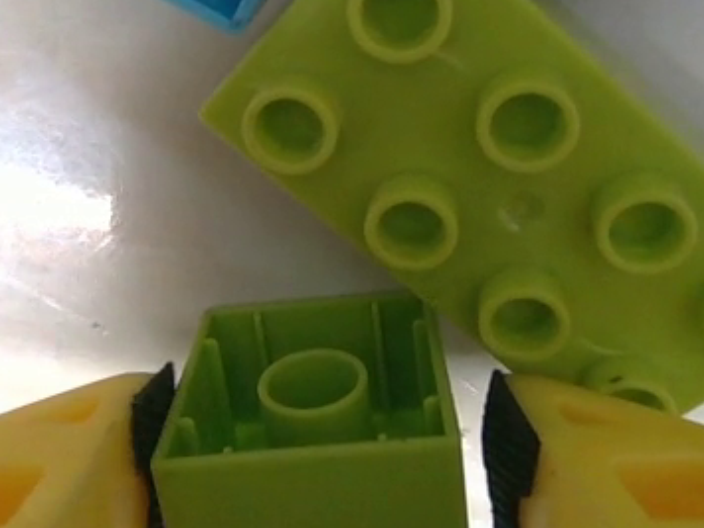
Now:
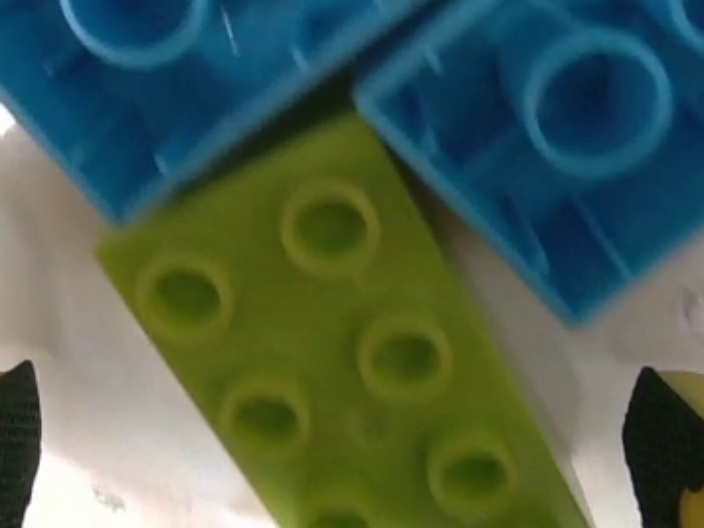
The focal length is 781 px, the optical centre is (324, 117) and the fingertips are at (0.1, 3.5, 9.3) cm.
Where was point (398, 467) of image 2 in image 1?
[565, 237]
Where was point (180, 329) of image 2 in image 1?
[299, 162]
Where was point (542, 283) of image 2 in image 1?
out of view
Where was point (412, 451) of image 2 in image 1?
[574, 223]
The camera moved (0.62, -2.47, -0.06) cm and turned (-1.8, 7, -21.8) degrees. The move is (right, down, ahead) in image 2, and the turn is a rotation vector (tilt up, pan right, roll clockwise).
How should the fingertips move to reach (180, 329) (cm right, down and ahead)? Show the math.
Same point in image 1: (299, 162)
Lens distortion: small
With the camera's turn undone = (299, 162) rotated by (1.8, -7, 21.8) degrees = (194, 108)
Shift in y = 108 - 329 = -221 px
Pixels from centre = 108 - 117 = -9 px
Depth = (focal length * move down - pixels from centre * move ahead) / shift = (781 * (-2.47) - (-9) * (-0.06)) / (-221) = (-1929.07 - 0.54) / (-221) = -1929.61 / (-221) = 8.7 cm
Right of the camera = (x - centre x) * depth / focal length = (180 - 324) * 8.7 / 781 = -1.6 cm
Down from the camera = (y - centre y) * depth / focal length = (329 - 117) * 8.7 / 781 = 2.4 cm
Offset = (right, down, depth) - fingertips = (-1.6, 2.4, 8.7) - (0.1, 3.5, 9.3) = (-1.7, -1.1, -0.6) cm
Is that point where the fingertips would close? maybe
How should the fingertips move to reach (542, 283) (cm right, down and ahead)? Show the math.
Same point in image 1: out of view, so can't triangulate
Depth ~ 7.3 cm
Right of the camera = (x - centre x) * depth / focal length = (542 - 324) * 7.3 / 781 = 2.0 cm
Down from the camera = (y - centre y) * depth / focal length = (283 - 117) * 7.3 / 781 = 1.6 cm
Offset = (right, down, depth) - fingertips = (2.0, 1.6, 7.3) - (0.1, 3.5, 9.3) = (1.9, -1.9, -2.0) cm
Is that point where the fingertips would close? no
